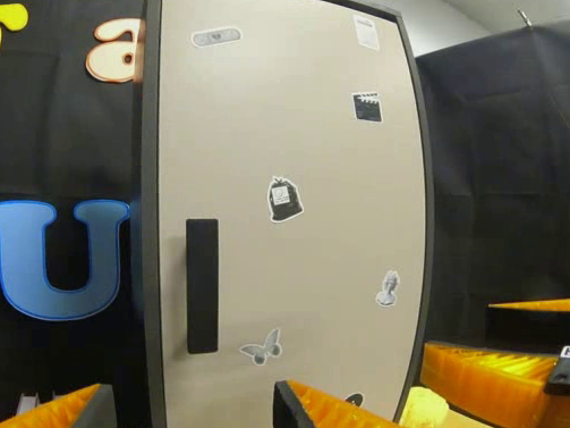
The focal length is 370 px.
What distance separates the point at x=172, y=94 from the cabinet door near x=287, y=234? They're about 20.2 cm apart.
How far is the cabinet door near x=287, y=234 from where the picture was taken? The depth is 38.5 cm.
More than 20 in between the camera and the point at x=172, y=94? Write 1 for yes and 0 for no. 0
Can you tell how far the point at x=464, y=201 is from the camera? It's about 135.1 cm away.
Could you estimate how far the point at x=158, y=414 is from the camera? I'd estimate 32.5 cm.
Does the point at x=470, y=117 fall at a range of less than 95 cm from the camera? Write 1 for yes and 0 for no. 0
